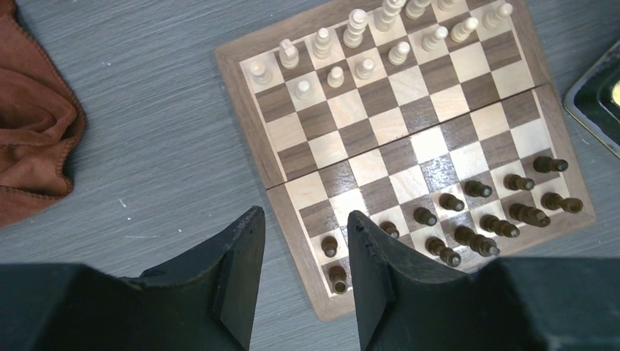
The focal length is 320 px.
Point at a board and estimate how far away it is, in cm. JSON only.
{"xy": [377, 145], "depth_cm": 30.0}
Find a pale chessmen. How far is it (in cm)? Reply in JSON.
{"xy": [358, 17], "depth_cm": 24.6}
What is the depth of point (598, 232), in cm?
32.7
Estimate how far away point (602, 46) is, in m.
0.315
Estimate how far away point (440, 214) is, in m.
0.303
